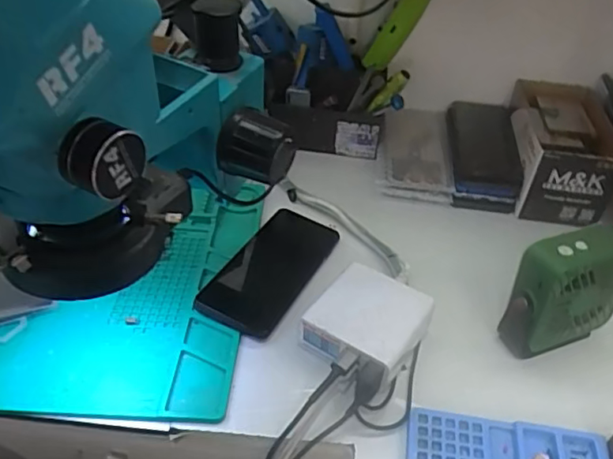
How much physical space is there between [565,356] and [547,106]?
343mm

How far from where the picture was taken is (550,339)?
465mm

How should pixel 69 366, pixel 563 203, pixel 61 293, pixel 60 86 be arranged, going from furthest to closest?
1. pixel 563 203
2. pixel 69 366
3. pixel 61 293
4. pixel 60 86

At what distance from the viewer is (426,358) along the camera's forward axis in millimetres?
482

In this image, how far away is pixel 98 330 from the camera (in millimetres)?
482

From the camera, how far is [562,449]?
407 millimetres

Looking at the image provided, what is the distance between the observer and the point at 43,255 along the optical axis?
318 mm

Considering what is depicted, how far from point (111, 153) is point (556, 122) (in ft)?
1.921

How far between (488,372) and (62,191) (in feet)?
1.242

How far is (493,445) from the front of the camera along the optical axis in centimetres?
40.7

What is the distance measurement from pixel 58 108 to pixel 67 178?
0.114ft

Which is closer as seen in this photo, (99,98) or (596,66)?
(99,98)

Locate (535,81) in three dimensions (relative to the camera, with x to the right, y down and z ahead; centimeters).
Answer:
(30.0, -19.4, 71.3)

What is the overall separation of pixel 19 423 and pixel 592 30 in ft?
2.298

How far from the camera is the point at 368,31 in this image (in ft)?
2.178

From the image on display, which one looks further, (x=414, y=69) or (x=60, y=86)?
(x=414, y=69)

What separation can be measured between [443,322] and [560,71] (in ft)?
1.306

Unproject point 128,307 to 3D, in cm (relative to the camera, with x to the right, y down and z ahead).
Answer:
(-15.4, 6.8, 49.7)

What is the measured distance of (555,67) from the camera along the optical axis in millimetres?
690

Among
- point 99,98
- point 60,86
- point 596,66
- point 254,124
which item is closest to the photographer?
point 60,86

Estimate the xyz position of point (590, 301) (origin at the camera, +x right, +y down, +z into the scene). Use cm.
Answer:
(24.2, 6.2, 46.1)

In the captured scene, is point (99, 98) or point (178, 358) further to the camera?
point (178, 358)

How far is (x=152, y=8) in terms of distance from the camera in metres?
0.269
